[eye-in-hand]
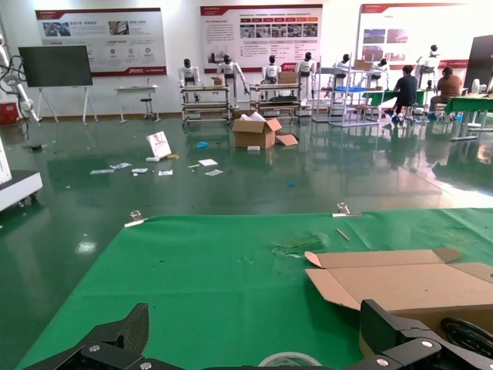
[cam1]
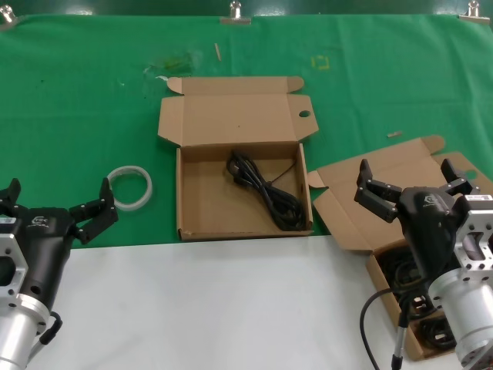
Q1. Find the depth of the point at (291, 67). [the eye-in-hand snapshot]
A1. ~5.64m

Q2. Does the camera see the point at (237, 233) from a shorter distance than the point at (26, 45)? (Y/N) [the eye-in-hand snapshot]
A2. Y

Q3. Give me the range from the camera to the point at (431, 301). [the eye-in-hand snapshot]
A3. ~0.43m

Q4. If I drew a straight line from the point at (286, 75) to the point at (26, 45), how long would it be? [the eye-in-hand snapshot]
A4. ~4.64m

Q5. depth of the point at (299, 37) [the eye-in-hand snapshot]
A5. ~5.63m

